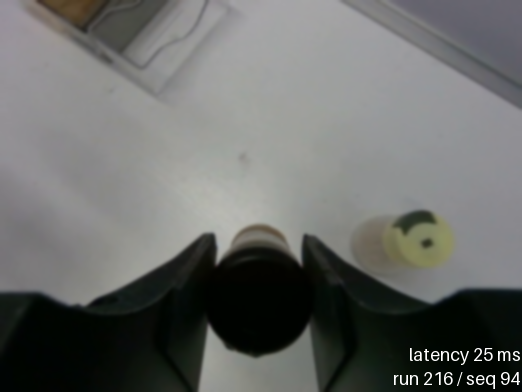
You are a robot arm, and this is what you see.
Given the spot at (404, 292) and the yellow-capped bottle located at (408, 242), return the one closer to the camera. yellow-capped bottle located at (408, 242)
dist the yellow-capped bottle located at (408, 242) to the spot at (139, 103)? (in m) 0.340
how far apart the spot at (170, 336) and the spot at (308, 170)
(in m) 0.322
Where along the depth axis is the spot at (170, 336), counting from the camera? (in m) 0.077
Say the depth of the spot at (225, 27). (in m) 0.423
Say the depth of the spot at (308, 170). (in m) 0.382
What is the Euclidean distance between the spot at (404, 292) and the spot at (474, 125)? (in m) 0.225
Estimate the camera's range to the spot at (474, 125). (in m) 0.395
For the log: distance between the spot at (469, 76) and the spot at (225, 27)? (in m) 0.326
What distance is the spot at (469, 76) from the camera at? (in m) 0.415
